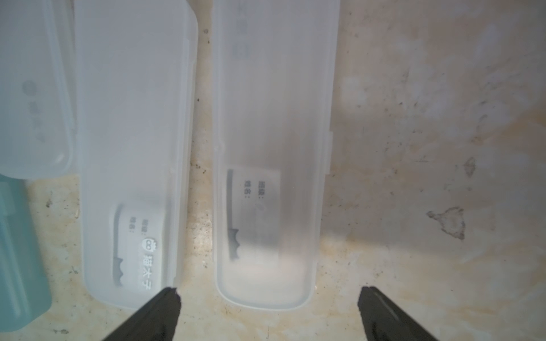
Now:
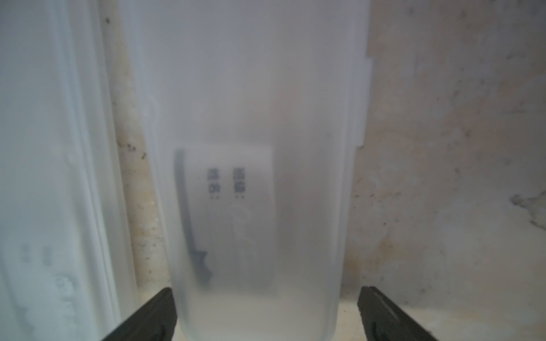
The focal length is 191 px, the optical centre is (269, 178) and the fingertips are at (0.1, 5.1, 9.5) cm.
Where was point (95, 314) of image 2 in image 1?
[162, 268]
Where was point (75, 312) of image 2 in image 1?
[151, 264]
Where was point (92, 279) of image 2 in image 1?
[166, 243]
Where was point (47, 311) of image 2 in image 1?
[133, 262]
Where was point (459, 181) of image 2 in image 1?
[394, 200]
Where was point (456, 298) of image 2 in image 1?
[400, 282]
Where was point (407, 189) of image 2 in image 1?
[362, 202]
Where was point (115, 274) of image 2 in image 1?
[177, 244]
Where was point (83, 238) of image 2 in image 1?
[166, 218]
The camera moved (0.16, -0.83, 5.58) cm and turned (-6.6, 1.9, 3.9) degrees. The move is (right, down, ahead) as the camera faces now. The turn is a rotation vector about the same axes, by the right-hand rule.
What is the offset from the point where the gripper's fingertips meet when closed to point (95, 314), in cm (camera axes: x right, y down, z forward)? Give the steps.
Match in image 1: (162, 268)
Lens distortion: small
Corrected for the turn = (162, 268) rotated by (6.6, -1.9, -3.9) degrees = (164, 251)
Parallax in x = 164 − 95 = 69 px
Pixels from centre = 164 − 269 = -105 px
Depth = (focal length × move right − pixels from centre × move ahead) / parallax = (191 × 0.16 − (-105) × 5.58) / 69 = (30.56 − (-585.9)) / 69 = 616.46 / 69 = 8.9 cm
Right of the camera ≈ -8.2 cm
Down from the camera ≈ 5.9 cm
From the fingertips = (right, down, depth) − fingertips = (-8.2, 5.9, 8.9) − (0.1, 5.1, 9.5) = (-8.3, 0.8, -0.6) cm
Would the fingertips close on that exact spot? no
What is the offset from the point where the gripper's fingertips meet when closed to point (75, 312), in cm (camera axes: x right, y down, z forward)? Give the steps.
Match in image 1: (151, 264)
Lens distortion: small
Corrected for the turn = (151, 264) rotated by (6.6, -1.9, -3.9) degrees = (153, 248)
Parallax in x = 153 − 75 = 78 px
Pixels from centre = 153 − 269 = -116 px
Depth = (focal length × move right − pixels from centre × move ahead) / parallax = (191 × 0.16 − (-116) × 5.58) / 78 = (30.56 − (-647.28)) / 78 = 677.84 / 78 = 8.7 cm
Right of the camera ≈ -8.9 cm
Down from the camera ≈ 5.7 cm
From the fingertips = (right, down, depth) − fingertips = (-8.9, 5.7, 8.7) − (0.1, 5.1, 9.5) = (-9.0, 0.6, -0.8) cm
Would the fingertips close on that exact spot? no
